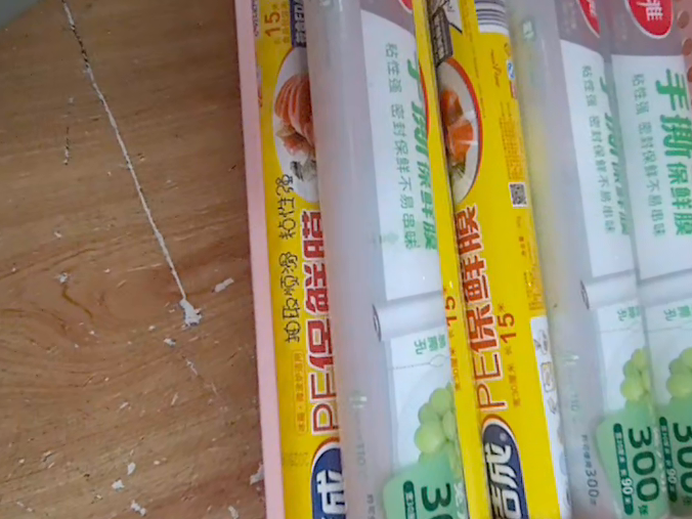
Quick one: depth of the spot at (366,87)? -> Roughly 27.4 centimetres
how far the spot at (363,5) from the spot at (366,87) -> Roughly 3.3 centimetres
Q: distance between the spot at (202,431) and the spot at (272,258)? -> Roughly 8.7 centimetres
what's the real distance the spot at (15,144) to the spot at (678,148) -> Roughly 32.0 centimetres
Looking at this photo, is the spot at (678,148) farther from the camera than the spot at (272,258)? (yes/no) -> Yes
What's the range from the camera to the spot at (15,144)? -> Roughly 32.2 centimetres
